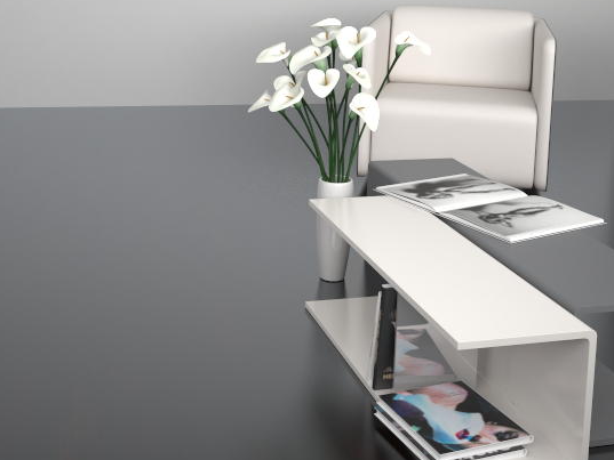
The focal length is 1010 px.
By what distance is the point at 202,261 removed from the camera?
3263 mm

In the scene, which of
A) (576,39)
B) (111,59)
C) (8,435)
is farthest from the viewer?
(576,39)

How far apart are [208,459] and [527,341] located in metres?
0.69

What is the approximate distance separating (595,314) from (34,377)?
1.55m

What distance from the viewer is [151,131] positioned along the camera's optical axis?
505 centimetres

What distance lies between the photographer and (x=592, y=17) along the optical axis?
6.21 meters

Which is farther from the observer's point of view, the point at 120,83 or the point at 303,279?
the point at 120,83

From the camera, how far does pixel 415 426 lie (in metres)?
2.22

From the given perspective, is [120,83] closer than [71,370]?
No

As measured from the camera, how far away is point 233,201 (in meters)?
3.92

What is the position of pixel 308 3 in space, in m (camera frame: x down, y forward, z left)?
(-1.30, 5.73, -0.01)

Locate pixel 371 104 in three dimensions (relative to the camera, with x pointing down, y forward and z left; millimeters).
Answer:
(-353, 2837, -182)

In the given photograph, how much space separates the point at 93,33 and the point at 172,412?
3.59 metres

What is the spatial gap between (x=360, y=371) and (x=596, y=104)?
4.22 meters

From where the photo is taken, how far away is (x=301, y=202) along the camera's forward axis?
394 centimetres

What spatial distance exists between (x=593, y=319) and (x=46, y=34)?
3591mm

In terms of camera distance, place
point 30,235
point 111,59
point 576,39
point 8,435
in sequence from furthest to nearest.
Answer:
point 576,39 > point 111,59 > point 30,235 > point 8,435

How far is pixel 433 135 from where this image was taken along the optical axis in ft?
13.1

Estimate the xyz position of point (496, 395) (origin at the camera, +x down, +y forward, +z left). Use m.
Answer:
(0.37, 2.44, -0.44)

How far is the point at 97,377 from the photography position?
2481 millimetres

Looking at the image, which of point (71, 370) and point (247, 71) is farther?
point (247, 71)

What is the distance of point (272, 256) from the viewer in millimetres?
3341

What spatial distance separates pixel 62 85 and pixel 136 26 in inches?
20.6
